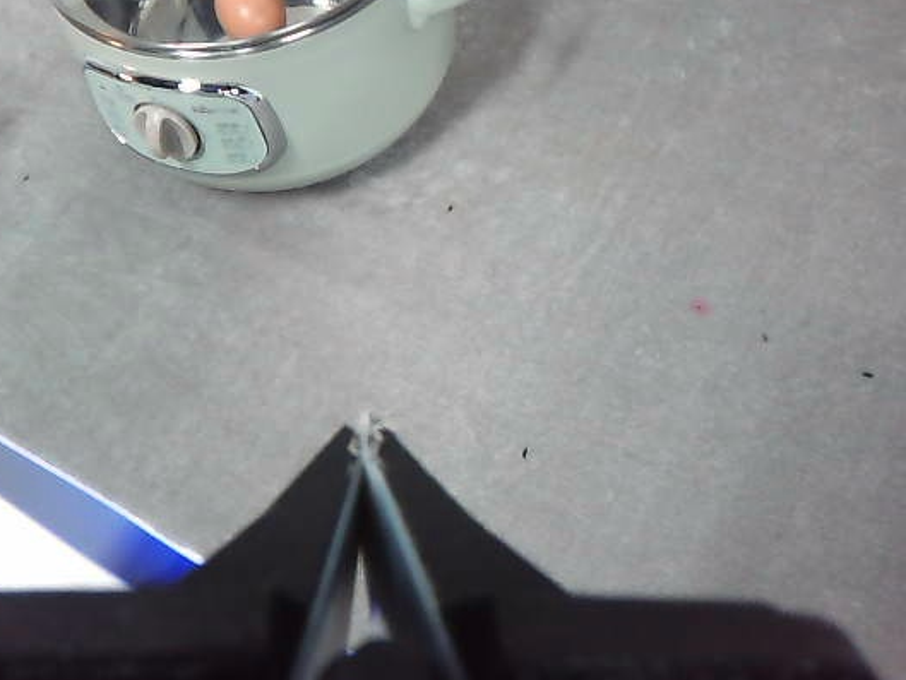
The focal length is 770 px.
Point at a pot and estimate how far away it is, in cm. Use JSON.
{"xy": [326, 76], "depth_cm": 41.7}
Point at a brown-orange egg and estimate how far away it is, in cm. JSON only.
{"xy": [250, 2], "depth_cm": 47.7}
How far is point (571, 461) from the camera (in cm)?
40.5
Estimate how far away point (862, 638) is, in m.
0.351
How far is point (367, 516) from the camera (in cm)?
11.7
